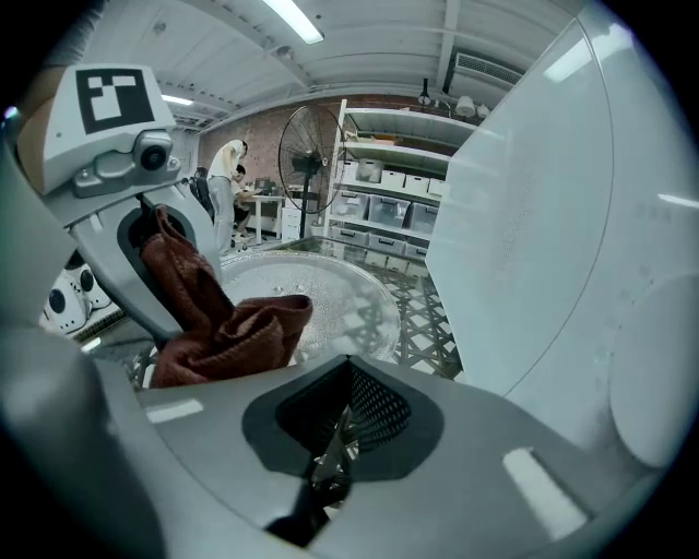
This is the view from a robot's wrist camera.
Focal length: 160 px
The depth of the surface at (389, 353) is 5.5 in.
Between the surface at (484, 334) and the surface at (253, 212), the nearer to the camera turns out to be the surface at (484, 334).
From where the picture was taken, the surface at (320, 252) is about 16.2 in away.
The surface at (381, 132) is at a depth of 71.3 in.
The straight-line distance between the surface at (484, 334) and the surface at (430, 155) is 74.6 in.
The camera's distance to the surface at (498, 216) comes out to 4.2 in.
